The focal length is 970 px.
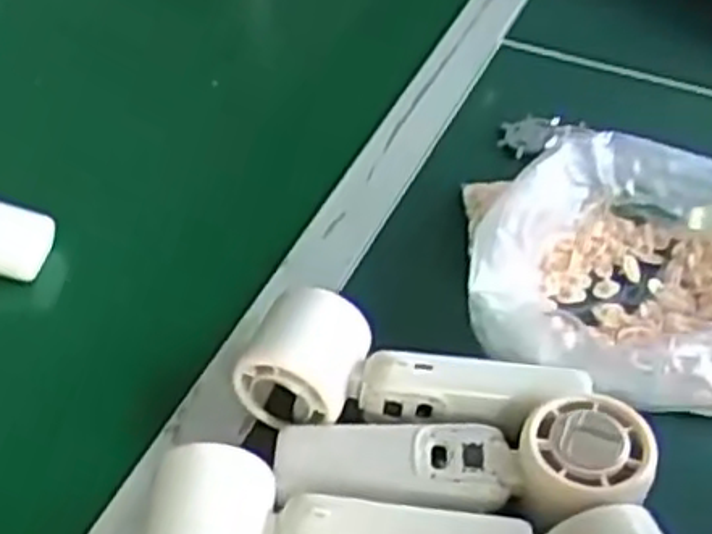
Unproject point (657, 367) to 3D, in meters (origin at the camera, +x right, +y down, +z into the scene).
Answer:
(0.144, 0.048, 0.480)

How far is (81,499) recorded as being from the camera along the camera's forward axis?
0.633 metres

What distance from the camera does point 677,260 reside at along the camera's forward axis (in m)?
0.572

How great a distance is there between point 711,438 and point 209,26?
3.082 ft

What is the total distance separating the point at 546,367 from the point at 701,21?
1.289 feet

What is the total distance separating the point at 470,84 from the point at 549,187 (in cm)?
18.2

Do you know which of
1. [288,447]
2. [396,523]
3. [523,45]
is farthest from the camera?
[523,45]

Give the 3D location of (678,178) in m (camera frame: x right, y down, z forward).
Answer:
(0.182, -0.050, 0.573)

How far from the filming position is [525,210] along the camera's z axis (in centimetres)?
55.1

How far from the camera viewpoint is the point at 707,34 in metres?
0.749

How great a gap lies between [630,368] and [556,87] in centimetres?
28.8

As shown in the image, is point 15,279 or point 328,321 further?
point 15,279

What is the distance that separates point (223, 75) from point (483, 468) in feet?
3.210

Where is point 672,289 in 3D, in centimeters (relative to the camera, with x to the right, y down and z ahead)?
(17.5, 1.3, 55.8)

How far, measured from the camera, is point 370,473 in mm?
441

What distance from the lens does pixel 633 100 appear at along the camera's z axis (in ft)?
2.296

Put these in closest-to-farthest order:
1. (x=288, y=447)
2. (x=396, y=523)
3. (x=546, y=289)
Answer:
(x=396, y=523) → (x=288, y=447) → (x=546, y=289)

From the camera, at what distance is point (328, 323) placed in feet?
1.621

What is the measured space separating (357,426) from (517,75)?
13.81 inches

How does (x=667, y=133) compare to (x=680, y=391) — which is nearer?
(x=680, y=391)

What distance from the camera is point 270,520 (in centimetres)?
41.7

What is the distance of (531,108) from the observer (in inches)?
26.89

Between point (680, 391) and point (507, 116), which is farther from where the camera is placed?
point (507, 116)
